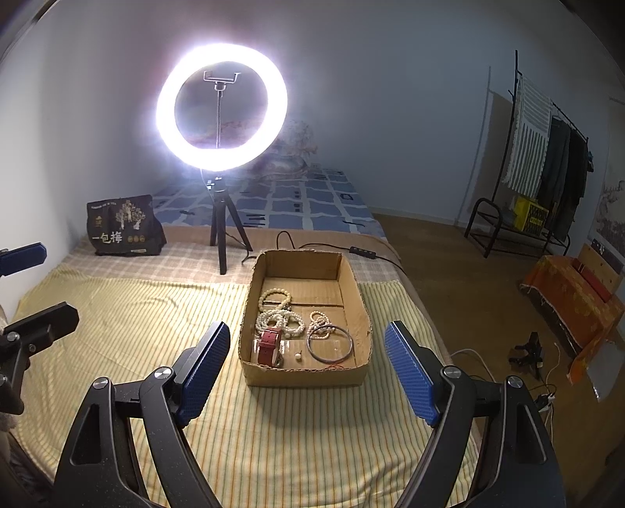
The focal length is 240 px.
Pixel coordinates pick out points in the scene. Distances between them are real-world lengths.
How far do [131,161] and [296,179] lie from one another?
82.9cm

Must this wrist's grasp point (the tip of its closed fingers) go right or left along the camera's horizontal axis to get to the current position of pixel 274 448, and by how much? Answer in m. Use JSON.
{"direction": "left", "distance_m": 0.040}

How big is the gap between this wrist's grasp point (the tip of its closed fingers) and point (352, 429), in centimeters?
22.1

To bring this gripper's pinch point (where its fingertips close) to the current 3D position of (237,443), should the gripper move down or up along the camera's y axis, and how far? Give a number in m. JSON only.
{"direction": "down", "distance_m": 0.182}

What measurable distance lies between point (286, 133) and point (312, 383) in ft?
3.554

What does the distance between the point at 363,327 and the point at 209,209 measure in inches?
27.27

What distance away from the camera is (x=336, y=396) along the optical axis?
287 mm

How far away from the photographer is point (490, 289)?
110.1 cm

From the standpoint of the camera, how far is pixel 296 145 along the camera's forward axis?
1076 millimetres

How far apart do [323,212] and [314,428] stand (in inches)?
29.20

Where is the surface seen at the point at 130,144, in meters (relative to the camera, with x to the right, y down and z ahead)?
(-0.726, -0.472, 0.703)

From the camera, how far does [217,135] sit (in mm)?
396

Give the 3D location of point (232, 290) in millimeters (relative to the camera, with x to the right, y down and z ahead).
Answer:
(-144, 59, 445)

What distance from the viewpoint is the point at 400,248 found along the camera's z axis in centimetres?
140.7

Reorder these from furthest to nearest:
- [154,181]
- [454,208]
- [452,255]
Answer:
[454,208]
[452,255]
[154,181]

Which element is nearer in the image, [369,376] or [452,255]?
[369,376]

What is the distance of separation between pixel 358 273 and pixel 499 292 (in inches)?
45.39

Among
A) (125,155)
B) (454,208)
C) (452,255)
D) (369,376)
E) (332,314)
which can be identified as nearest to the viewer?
(369,376)

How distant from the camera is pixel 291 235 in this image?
0.665 m

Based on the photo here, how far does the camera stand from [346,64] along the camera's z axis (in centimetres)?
122.4

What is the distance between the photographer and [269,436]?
0.232 m

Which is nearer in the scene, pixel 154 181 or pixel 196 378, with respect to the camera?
pixel 196 378

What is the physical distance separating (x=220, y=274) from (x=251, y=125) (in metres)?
0.310

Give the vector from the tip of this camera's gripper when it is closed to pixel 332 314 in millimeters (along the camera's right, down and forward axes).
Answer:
(43, 60, 287)

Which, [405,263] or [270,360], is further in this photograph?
[405,263]

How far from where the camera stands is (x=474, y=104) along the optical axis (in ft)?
4.191

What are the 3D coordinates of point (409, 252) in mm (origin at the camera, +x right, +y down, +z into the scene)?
(623, -46, 1376)
